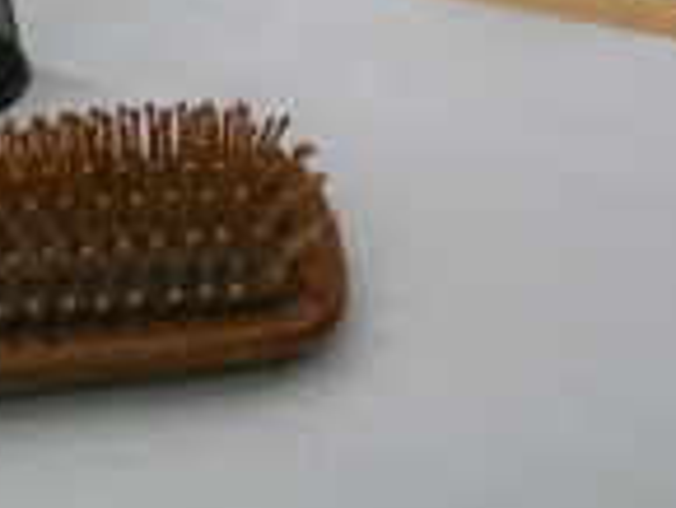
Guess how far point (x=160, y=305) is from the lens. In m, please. It's roughly 0.238 m from the lens.
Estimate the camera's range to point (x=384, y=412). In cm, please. 23.1 cm or so.
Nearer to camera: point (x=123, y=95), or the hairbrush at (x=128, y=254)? Closer: the hairbrush at (x=128, y=254)
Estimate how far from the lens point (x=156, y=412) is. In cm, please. 23.1 cm from the camera.
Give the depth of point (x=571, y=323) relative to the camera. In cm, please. It's 25.4 cm away.
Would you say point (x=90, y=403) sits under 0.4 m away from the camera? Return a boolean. True
